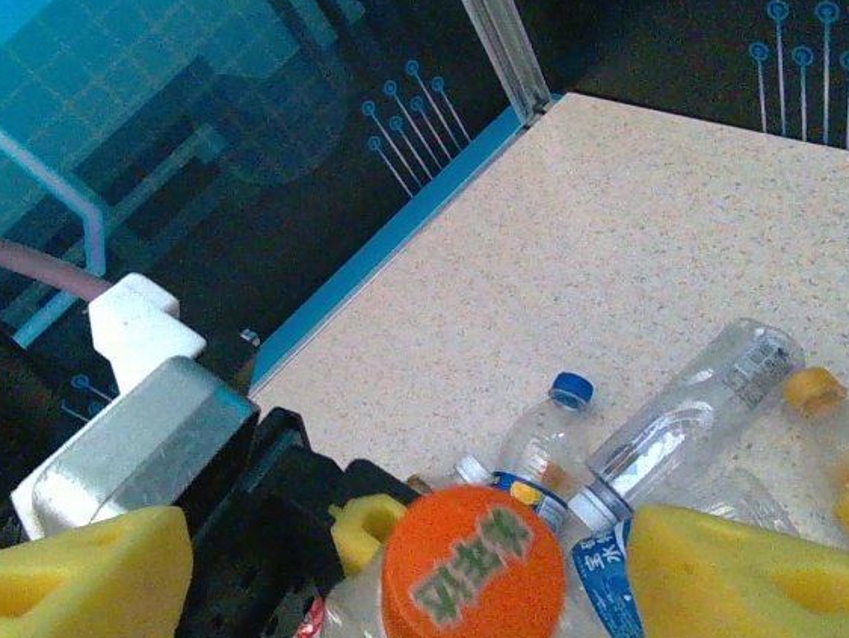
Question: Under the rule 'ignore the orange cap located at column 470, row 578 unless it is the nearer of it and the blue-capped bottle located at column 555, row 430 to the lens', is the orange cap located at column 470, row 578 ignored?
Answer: no

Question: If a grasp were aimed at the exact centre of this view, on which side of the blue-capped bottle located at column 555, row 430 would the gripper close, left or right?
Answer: left

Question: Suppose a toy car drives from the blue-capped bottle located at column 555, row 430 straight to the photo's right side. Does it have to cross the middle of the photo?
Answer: no

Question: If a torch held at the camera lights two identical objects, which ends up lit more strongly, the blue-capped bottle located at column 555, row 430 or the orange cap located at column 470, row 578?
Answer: the orange cap

